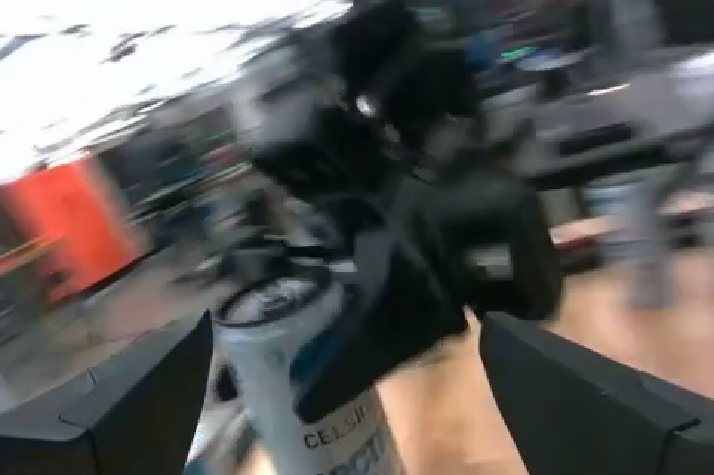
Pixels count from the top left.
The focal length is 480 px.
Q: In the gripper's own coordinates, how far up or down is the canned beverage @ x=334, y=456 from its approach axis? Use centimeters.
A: down by 9.2
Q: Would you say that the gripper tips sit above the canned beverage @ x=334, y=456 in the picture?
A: yes
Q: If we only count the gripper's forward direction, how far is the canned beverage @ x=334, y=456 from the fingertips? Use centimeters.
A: 5.8
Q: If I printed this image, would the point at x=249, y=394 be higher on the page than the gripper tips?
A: no
